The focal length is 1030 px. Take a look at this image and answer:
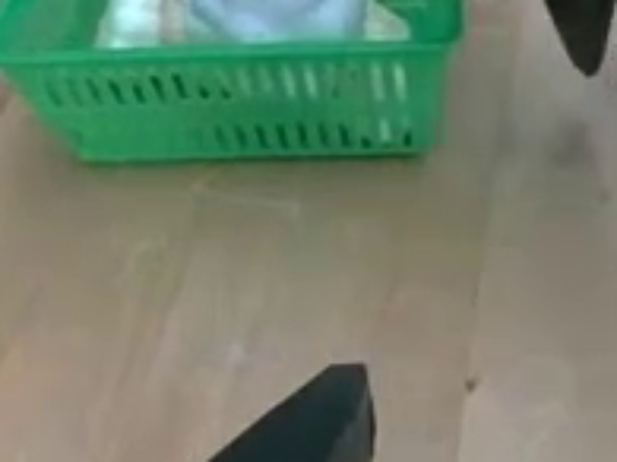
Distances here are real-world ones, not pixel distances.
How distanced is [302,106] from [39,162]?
0.344ft

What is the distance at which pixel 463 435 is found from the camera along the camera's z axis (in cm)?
27.7

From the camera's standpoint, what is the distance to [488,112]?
36.4cm

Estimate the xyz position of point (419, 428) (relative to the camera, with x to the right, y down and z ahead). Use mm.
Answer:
(31, 55, 281)

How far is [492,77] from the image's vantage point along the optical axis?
378mm

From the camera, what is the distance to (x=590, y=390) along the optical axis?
0.280 metres

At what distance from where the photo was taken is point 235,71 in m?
0.325

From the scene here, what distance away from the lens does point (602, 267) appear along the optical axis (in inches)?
12.16

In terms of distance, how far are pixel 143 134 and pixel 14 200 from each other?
0.173 feet

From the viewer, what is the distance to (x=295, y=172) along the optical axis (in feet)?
1.175

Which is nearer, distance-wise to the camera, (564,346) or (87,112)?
(564,346)

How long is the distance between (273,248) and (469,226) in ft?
0.209

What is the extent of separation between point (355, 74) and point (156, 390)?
0.113 metres

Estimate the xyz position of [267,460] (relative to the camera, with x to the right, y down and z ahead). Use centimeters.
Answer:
(-0.3, 1.8, 8.2)

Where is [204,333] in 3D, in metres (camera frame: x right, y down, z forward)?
(-0.030, 0.031, 0.316)

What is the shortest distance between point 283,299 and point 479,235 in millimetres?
65

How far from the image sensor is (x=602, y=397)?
0.278 m

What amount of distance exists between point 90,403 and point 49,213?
0.084 m

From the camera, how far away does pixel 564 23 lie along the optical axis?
0.323m
